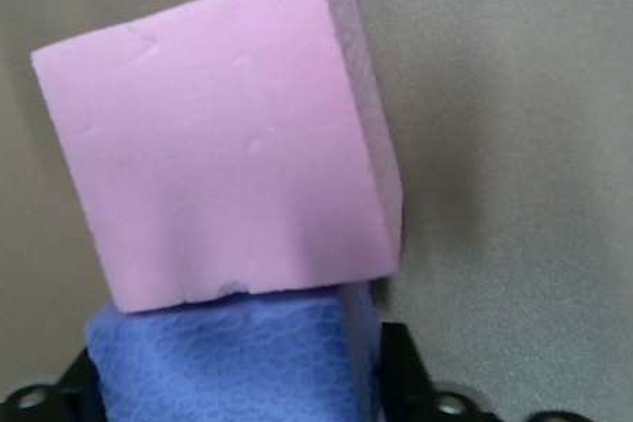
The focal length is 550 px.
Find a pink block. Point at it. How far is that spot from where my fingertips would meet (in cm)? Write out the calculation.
Where the fingertips would meet: at (255, 359), depth ≈ 16.4 cm
Pink block: at (221, 127), depth ≈ 10.3 cm
Ahead = object depth − fingertip depth = 10.3 − 16.4 = -6.1 cm
Right of the fingertips ≈ -0.3 cm
Down from the fingertips ≈ -6.7 cm
Straight-line distance = √(ahead² + right² + down²) = √((-6.1)² + (-0.3)² + (-6.7)²) = 9.1 cm
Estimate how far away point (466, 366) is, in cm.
16.7
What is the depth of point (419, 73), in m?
0.15
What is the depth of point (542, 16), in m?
0.14
